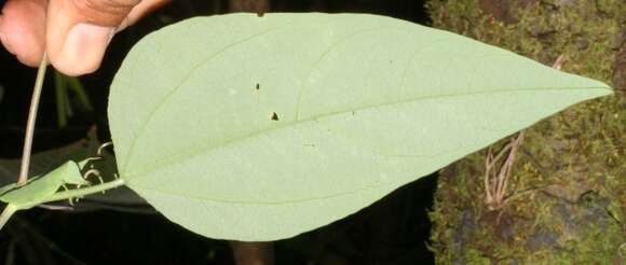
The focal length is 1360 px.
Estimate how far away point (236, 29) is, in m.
0.348
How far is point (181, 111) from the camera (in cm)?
35.3
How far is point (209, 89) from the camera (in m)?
0.350
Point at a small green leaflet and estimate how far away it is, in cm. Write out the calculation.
Position in the image: (312, 116)
Edge pixels: (113, 138), (606, 86)
Span in pixels = √((606 - 113)² + (138 - 86)²) = 496 px
True span ≈ 12.7 cm
Depth = focal length · true span / span in pixels = 1360 · 12.7 / 496 = 34.8 cm
